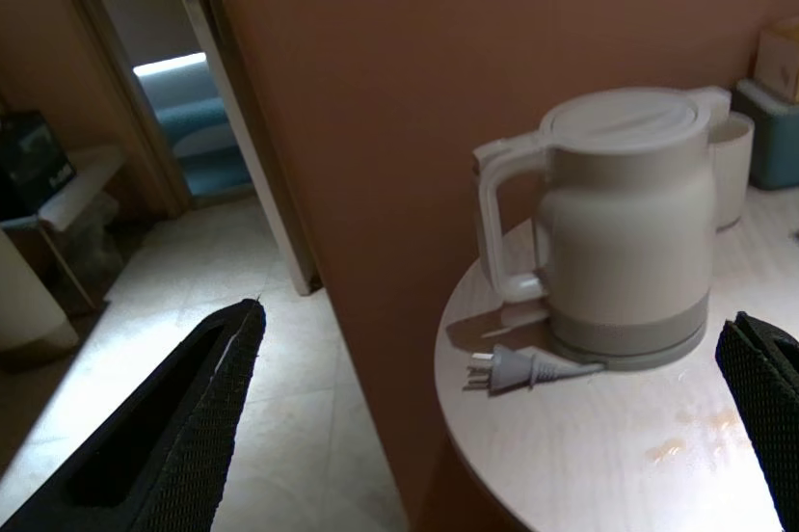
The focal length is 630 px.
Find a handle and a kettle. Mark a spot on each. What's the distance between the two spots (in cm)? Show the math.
Handle: at (514, 155), depth ~ 44.5 cm
Kettle: at (617, 146), depth ~ 42.7 cm
Gap across the image ~ 6.8 cm
Depth gap = 44.5 - 42.7 = 1.8 cm
Distance = sqrt(gap across the image**2 + depth gap**2) = sqrt(6.8**2 + 1.8**2) = 7.0 cm
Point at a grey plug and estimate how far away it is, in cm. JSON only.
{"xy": [505, 369], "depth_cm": 51.4}
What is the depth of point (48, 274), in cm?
231.9
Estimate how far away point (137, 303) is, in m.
2.33
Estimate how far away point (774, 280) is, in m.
0.59
